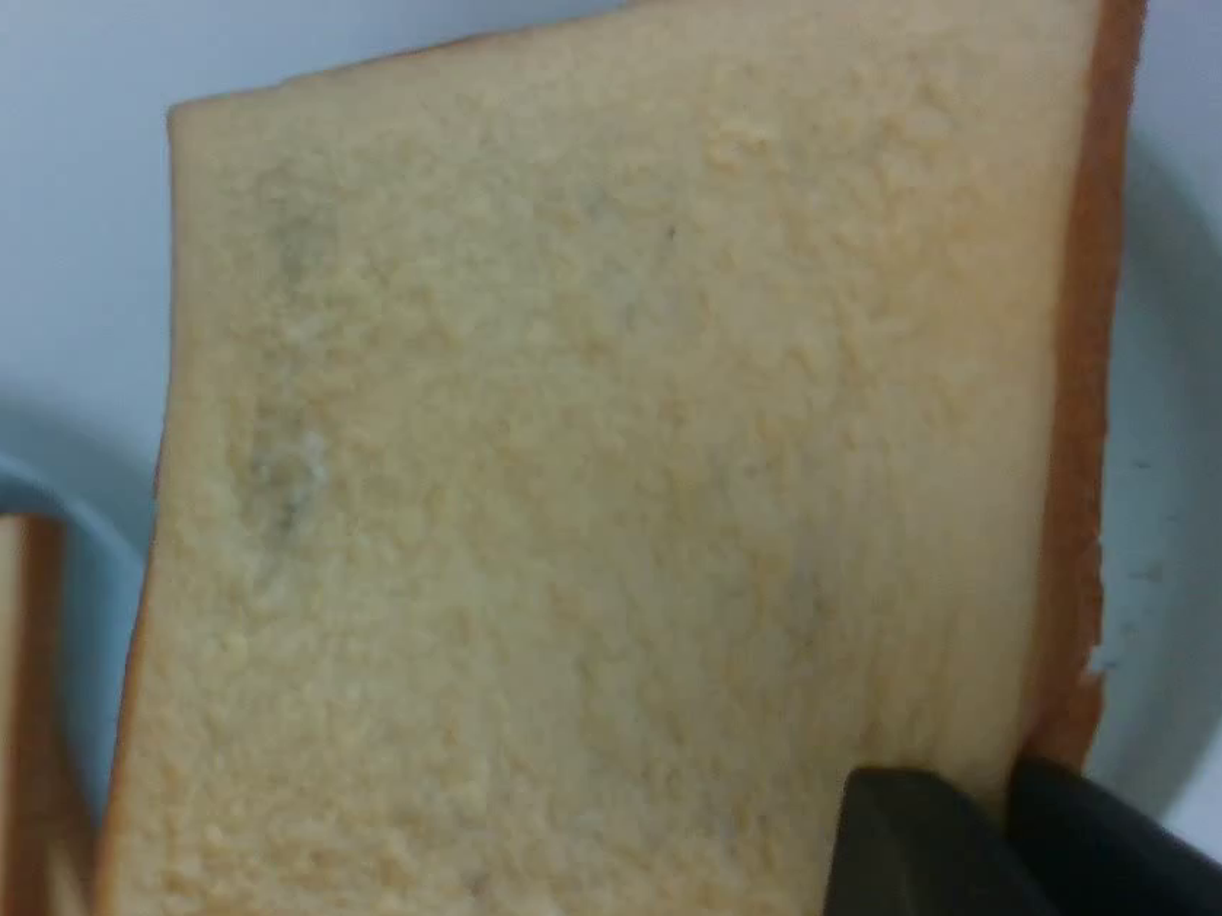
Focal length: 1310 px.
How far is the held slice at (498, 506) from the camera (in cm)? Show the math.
Physical size ≈ 10.1 cm
Edge pixels: (157, 484), (1097, 545)
Size in pixels = √((1097 - 157)² + (545 - 484)²) = 942 px
Distance = focal length · physical size / size in pixels = 1310 · 10.1 / 942 = 14.0 cm
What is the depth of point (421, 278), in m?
0.145
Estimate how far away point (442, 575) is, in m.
0.141
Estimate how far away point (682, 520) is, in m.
0.129
